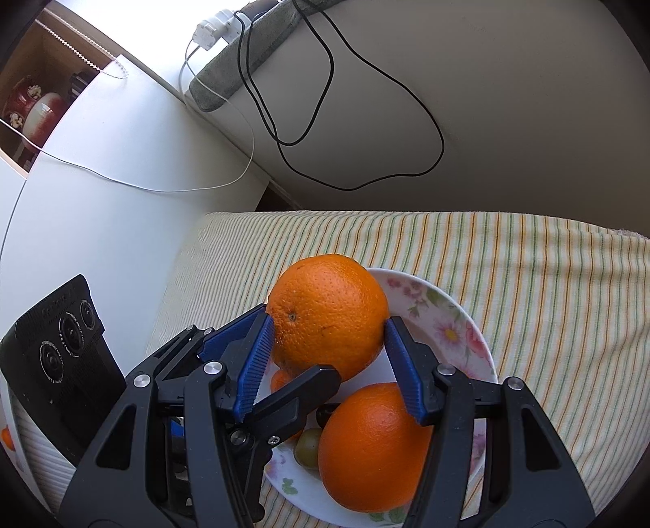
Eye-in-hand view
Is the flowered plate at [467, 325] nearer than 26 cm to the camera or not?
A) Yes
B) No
A
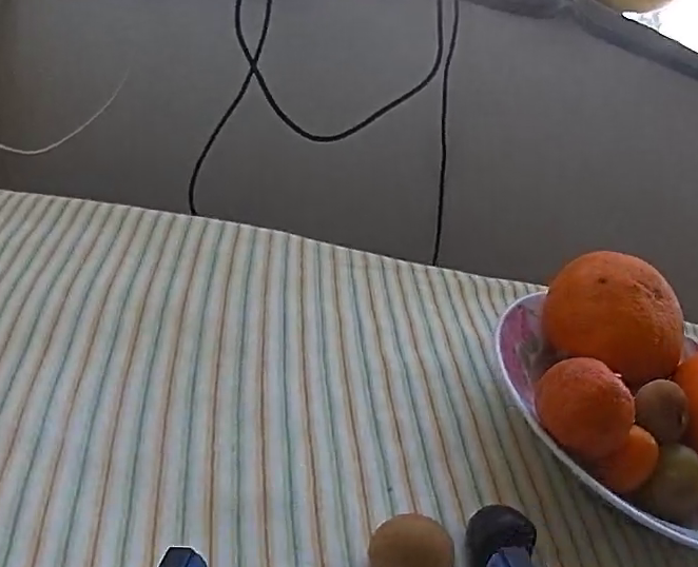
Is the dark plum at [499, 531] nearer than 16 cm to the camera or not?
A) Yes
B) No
B
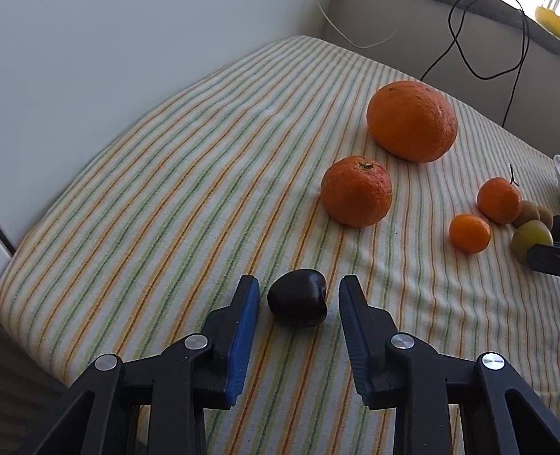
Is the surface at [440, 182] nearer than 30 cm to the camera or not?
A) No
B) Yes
B
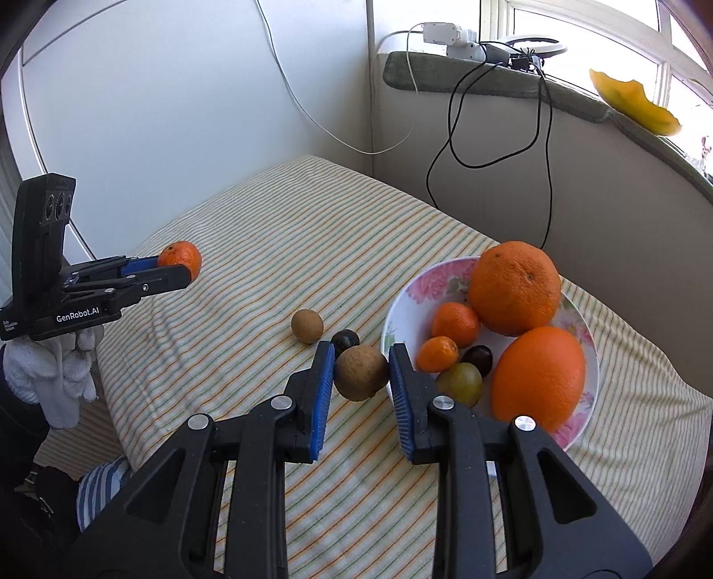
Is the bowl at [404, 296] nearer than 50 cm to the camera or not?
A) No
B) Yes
B
